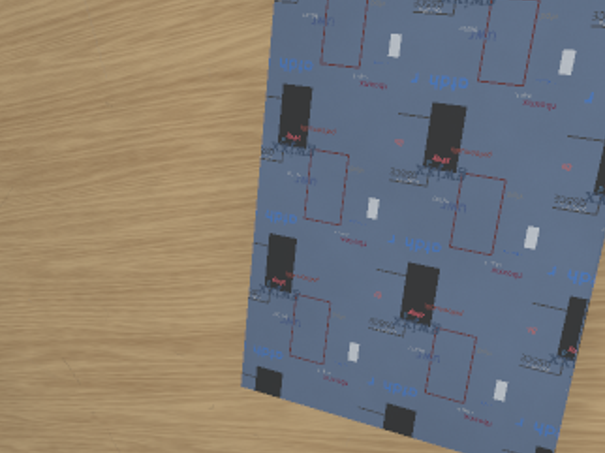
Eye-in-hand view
Please tell me the depth of the book at [444, 162] as seen from the camera. No need to be exact.

224 mm

Need the closer of the point at [393, 296] and the point at [312, 416] to the camera.

The point at [393, 296]

Tell me how far into the scene the point at [173, 395] sits, measured from the camera. No need to be exact.

319 mm

Seen from the camera, which is farther off, the point at [196, 256] or the point at [444, 305]?

The point at [196, 256]

